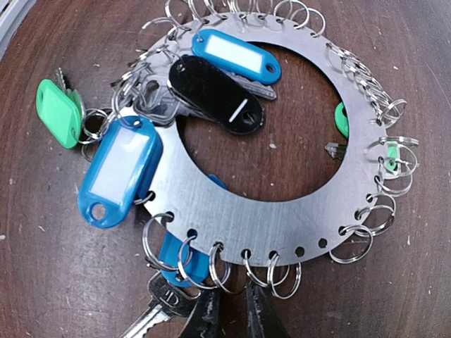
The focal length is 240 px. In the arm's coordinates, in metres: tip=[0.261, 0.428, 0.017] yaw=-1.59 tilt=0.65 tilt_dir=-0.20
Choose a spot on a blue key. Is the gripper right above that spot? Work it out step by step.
Blue key: pixel (196, 269)
Where the gripper would land: (231, 293)
Error right in the image ≈ -0.014 m
Error up in the image ≈ 0.013 m
Image right, in the arm's axes = (cos(yaw), sin(yaw)) = (cos(-1.59), sin(-1.59)) = (-0.019, -1.000)
Image up, in the arm's axes = (-sin(yaw), cos(yaw)) = (1.000, -0.019)
Move = error right × image right + error up × image up = -0.014 × (-0.019, -1.000) + 0.013 × (1.000, -0.019) = (0.013, 0.014) m
Goal = tip + move = (0.261, 0.428) + (0.013, 0.014) = (0.274, 0.442) m
Length of the move = √(0.013² + 0.014²) = 0.019 m
Lined up (within 0.02 m)? 0.019 < 0.02, so yes
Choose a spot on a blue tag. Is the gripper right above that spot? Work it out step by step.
Blue tag: pixel (232, 54)
Where the gripper would land: (231, 293)
Error right in the image ≈ 0.002 m
Error up in the image ≈ 0.112 m
Image right, in the arm's axes = (cos(yaw), sin(yaw)) = (cos(-1.59), sin(-1.59)) = (-0.019, -1.000)
Image up, in the arm's axes = (-sin(yaw), cos(yaw)) = (1.000, -0.019)
Move = error right × image right + error up × image up = 0.002 × (-0.019, -1.000) + 0.112 × (1.000, -0.019) = (0.112, -0.004) m
Goal = tip + move = (0.261, 0.428) + (0.112, -0.004) = (0.373, 0.424) m
Length of the move = √(0.112² + (-0.004)²) = 0.112 m
Lined up (within 0.02 m)? 0.112 ≥ 0.02, so no
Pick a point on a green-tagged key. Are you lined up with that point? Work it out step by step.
Green-tagged key: pixel (58, 105)
Where the gripper would land: (231, 293)
Error right in the image ≈ -0.082 m
Error up in the image ≈ 0.082 m
Image right, in the arm's axes = (cos(yaw), sin(yaw)) = (cos(-1.59), sin(-1.59)) = (-0.019, -1.000)
Image up, in the arm's axes = (-sin(yaw), cos(yaw)) = (1.000, -0.019)
Move = error right × image right + error up × image up = -0.082 × (-0.019, -1.000) + 0.082 × (1.000, -0.019) = (0.084, 0.080) m
Goal = tip + move = (0.261, 0.428) + (0.084, 0.080) = (0.345, 0.508) m
Length of the move = √(0.084² + 0.080²) = 0.116 m
Lined up (within 0.02 m)? 0.116 ≥ 0.02, so no
